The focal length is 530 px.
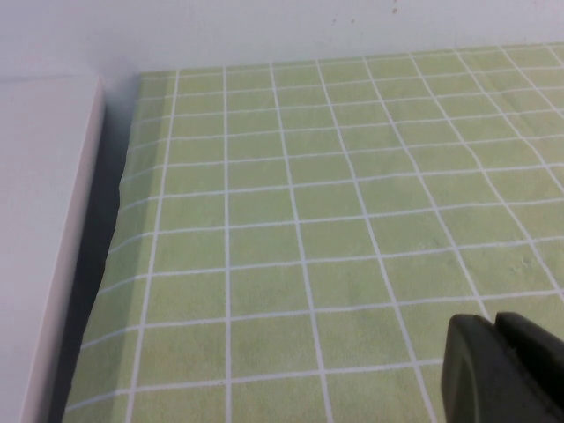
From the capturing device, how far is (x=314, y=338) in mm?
298

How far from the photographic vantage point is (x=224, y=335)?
302 millimetres

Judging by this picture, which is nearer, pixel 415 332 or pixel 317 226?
pixel 415 332

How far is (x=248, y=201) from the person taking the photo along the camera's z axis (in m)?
0.394

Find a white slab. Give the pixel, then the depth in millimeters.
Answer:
(44,221), 395 millimeters

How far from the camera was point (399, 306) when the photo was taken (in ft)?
1.031

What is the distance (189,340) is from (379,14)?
40.8cm

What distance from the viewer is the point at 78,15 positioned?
1.708 feet

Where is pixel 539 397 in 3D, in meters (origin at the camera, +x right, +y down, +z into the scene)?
(0.038, 0.026, 0.078)

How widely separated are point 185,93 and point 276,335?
308mm

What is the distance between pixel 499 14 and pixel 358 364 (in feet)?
1.475

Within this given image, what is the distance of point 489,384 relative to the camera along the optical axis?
0.082m

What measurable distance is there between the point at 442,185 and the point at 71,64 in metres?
0.393

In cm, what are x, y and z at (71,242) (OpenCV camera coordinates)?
(-15.4, 1.8, 39.7)

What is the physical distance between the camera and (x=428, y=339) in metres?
0.296

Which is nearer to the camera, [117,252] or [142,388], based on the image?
[142,388]

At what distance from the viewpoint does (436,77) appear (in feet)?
1.761

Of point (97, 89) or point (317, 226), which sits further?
point (97, 89)
